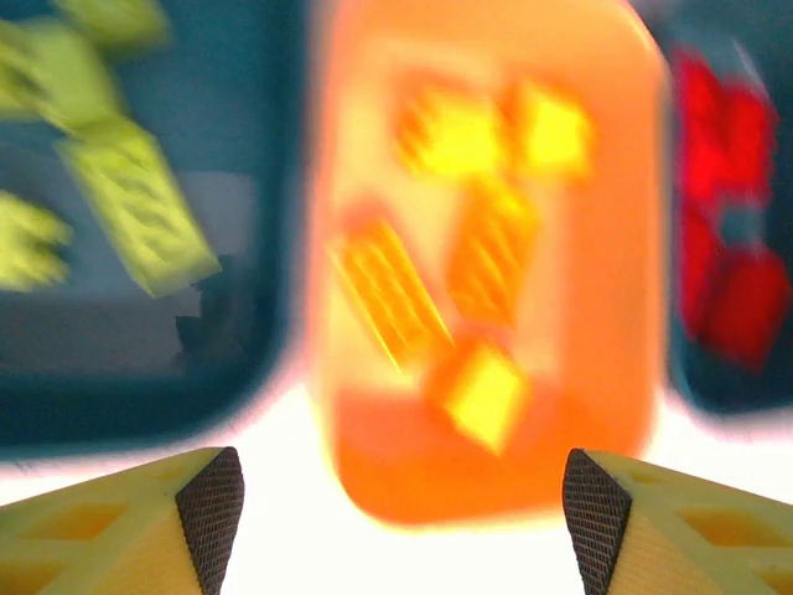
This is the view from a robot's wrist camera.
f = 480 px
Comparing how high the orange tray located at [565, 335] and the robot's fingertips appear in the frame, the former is higher.
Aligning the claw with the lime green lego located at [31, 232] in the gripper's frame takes 14.0 cm left and 1.3 cm up.
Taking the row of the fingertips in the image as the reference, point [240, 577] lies below it.
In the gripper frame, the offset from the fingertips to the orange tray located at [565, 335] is 9.4 cm right, 7.4 cm down and 17.4 cm forward.
